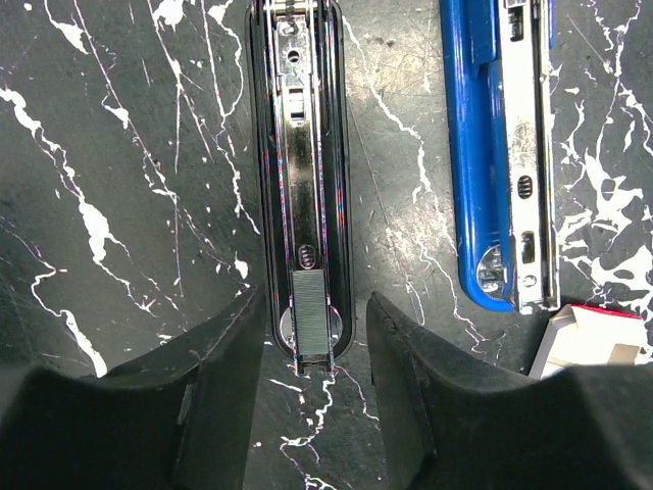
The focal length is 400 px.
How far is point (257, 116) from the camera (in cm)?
16.7
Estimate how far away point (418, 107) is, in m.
0.165
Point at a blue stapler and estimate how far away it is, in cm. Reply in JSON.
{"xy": [497, 41], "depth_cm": 13.5}
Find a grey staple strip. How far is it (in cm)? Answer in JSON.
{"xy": [309, 295], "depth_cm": 15.7}
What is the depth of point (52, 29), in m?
0.158
